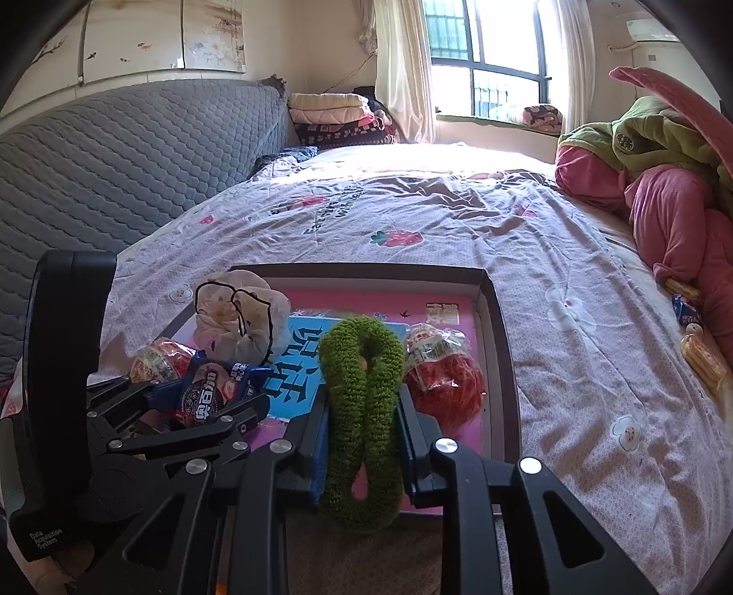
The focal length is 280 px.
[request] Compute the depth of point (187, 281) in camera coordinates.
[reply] 343 millimetres.
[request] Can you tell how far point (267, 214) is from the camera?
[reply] 525 millimetres.
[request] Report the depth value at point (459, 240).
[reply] 383 millimetres.
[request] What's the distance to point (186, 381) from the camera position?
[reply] 163 millimetres.
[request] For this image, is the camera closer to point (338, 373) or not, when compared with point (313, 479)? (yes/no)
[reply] No.
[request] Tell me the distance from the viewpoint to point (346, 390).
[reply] 105 millimetres.
